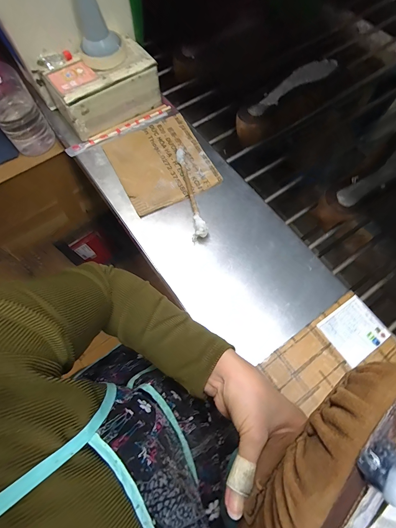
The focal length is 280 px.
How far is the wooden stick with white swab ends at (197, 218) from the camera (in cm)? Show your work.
Edges: (182, 148), (201, 239)
True size: about 17.0 cm
Apparent size = sqrt((201 - 182)^2 + (239 - 148)^2) = 93 px
Distance from the camera = focal length * true size / apparent size = 280 * 17.0 / 93 = 51.2 cm
